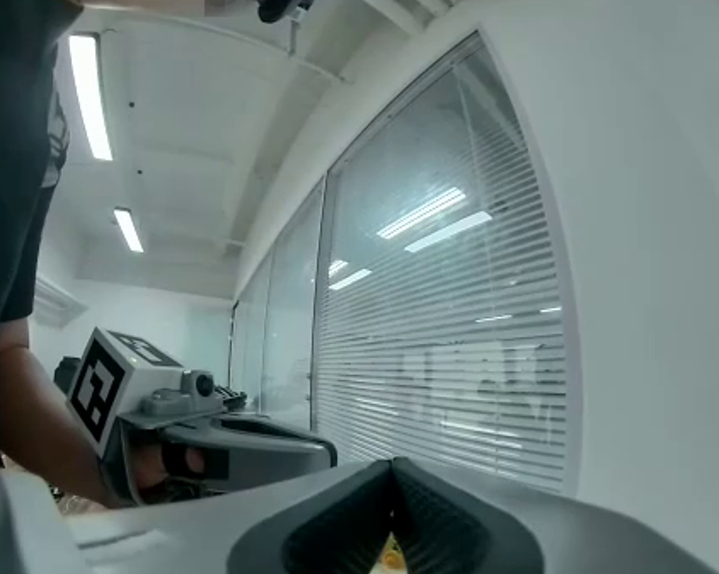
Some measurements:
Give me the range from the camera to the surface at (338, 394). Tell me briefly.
The camera is separated from the surface at (338, 394) by 1.05m.
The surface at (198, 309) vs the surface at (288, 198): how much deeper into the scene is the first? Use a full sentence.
The front-to-back separation from the surface at (288, 198) back to the surface at (198, 309) is 2.72m.
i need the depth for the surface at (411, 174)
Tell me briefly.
Measured from the camera, the surface at (411, 174) is 0.93m away.
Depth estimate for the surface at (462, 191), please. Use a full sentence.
In camera coordinates, the surface at (462, 191) has a depth of 0.70m.
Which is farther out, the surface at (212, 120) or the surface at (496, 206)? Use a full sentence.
Checking the surface at (212, 120) against the surface at (496, 206), the farther from the camera turns out to be the surface at (212, 120).
